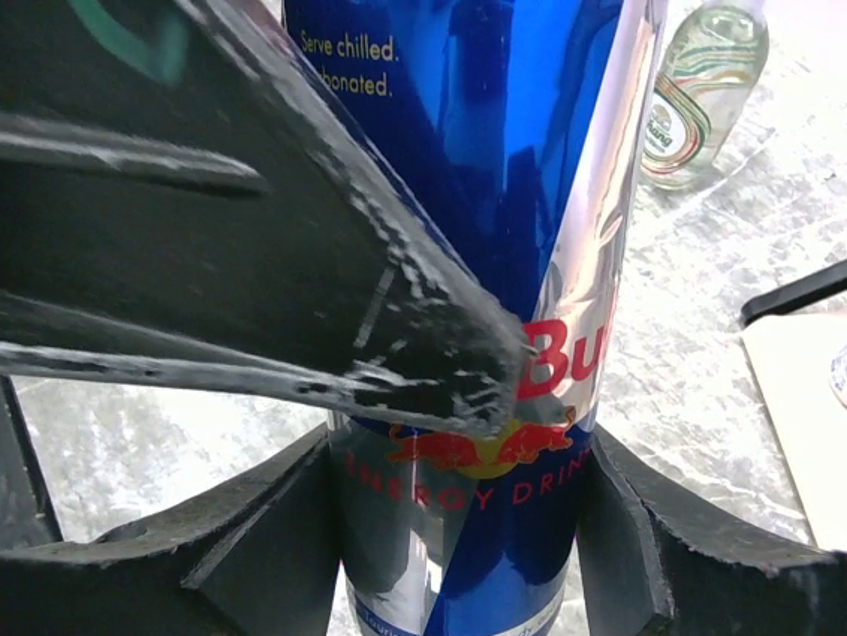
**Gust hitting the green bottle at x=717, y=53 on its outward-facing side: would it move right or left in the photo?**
Left

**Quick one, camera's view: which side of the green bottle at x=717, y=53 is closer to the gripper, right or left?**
Left

